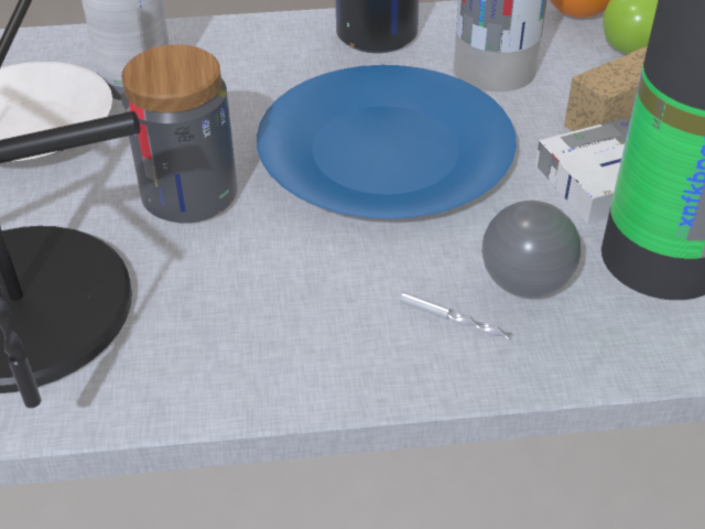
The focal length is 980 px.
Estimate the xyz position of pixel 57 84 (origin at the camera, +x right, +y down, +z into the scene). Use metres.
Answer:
(-0.260, -0.159, 0.860)

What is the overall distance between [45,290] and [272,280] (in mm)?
157

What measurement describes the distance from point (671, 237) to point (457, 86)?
272 millimetres

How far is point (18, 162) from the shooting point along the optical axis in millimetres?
793

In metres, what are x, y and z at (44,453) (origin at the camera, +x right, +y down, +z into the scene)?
(-0.186, 0.114, 0.590)

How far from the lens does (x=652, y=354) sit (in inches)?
25.40

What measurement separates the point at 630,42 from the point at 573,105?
12.1 centimetres

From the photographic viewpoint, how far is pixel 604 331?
2.166 feet

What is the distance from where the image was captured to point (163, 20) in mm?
841

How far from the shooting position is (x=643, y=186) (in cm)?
63.6

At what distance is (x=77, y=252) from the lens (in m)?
0.70

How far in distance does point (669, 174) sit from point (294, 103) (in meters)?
0.34

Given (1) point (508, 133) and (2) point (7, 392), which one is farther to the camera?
(1) point (508, 133)

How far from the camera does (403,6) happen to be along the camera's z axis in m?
0.89

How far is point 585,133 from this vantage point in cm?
78.0

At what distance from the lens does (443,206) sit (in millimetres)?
729

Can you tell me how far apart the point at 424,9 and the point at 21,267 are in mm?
494

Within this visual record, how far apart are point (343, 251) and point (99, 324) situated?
7.20 inches

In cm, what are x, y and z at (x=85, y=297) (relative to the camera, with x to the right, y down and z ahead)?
(-18.2, 2.2, 66.6)
